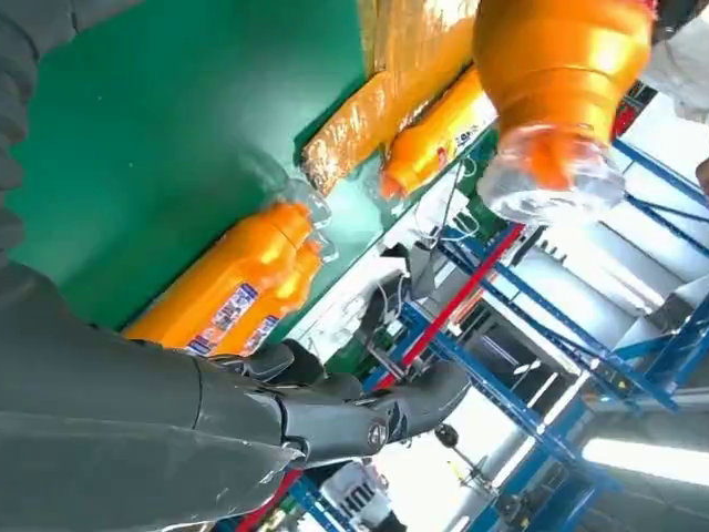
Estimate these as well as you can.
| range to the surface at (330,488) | 252 centimetres |
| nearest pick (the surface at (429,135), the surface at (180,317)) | the surface at (180,317) |
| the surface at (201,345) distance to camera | 45 centimetres |
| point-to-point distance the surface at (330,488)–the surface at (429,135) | 236 centimetres |
